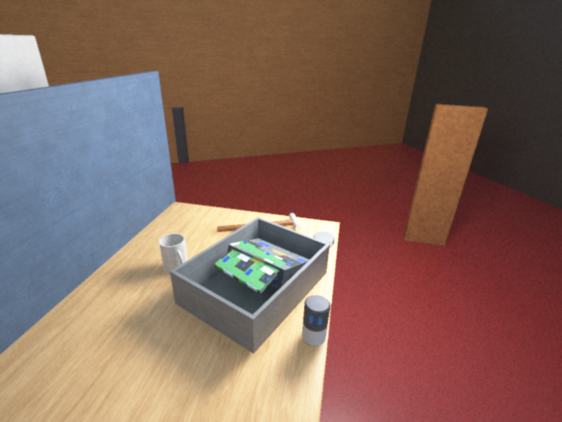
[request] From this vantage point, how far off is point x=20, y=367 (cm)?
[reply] Roughly 77.3 cm.
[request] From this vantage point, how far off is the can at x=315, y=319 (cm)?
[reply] Roughly 80.3 cm.
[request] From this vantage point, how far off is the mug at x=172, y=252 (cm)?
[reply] Roughly 104.4 cm.
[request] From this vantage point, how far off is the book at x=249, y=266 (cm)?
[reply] Roughly 97.2 cm.
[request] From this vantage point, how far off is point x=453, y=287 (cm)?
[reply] Roughly 210.9 cm.
